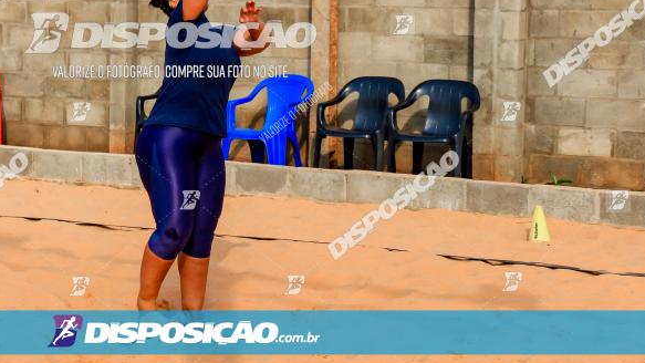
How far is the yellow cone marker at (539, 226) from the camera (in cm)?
684.0
